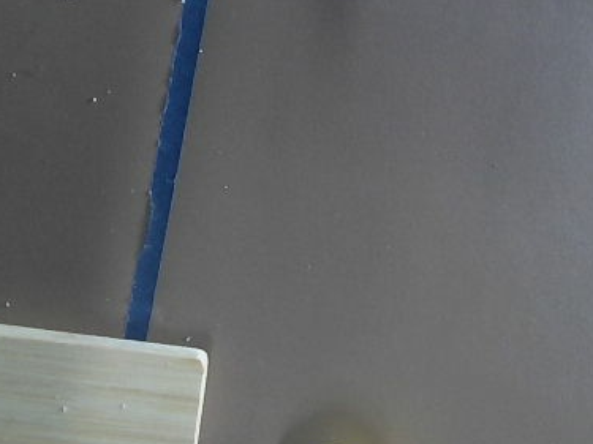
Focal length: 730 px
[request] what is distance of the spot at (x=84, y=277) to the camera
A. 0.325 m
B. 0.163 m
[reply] A.
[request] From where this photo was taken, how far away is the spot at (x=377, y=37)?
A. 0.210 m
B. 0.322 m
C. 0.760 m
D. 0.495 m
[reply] B.
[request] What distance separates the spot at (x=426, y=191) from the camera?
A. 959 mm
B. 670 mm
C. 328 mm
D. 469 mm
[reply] C.
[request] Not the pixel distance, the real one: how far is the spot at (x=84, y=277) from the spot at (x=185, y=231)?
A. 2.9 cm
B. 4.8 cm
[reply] B.
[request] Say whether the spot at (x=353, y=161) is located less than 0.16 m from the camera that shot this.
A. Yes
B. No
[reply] B.
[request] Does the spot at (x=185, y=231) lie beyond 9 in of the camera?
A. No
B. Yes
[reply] B.
